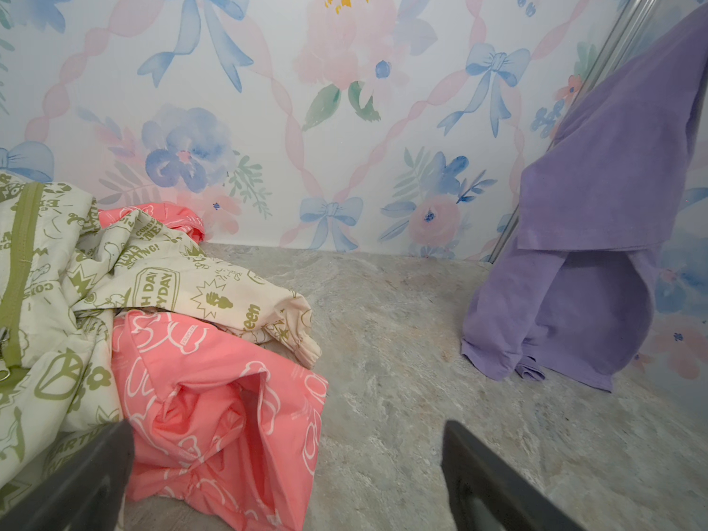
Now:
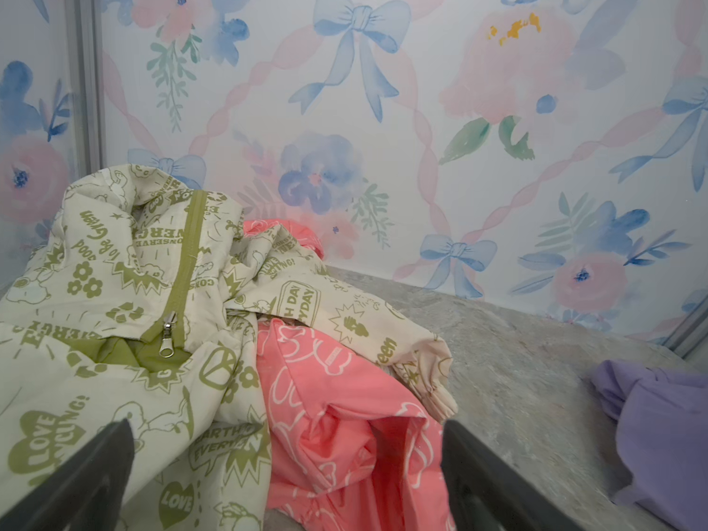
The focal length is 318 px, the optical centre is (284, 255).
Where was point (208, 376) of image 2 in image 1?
[45, 389]
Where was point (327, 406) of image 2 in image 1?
[178, 385]
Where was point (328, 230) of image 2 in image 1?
[209, 207]
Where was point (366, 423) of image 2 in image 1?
[228, 388]
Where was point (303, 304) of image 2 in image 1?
[161, 290]
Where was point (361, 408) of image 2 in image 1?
[210, 378]
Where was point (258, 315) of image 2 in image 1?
[115, 311]
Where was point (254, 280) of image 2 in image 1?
[109, 274]
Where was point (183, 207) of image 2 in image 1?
[9, 206]
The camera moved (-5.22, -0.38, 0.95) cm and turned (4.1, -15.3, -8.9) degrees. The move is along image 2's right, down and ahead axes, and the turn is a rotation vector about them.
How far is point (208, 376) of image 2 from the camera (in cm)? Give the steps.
Same point in image 1: (45, 389)
Lens distortion: small, but non-square pixels can throw off triangulation
Estimated depth ~ 21.7 cm
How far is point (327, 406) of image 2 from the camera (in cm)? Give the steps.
Same point in image 1: (178, 385)
Lens distortion: small, but non-square pixels can throw off triangulation
Estimated depth ~ 20.2 cm
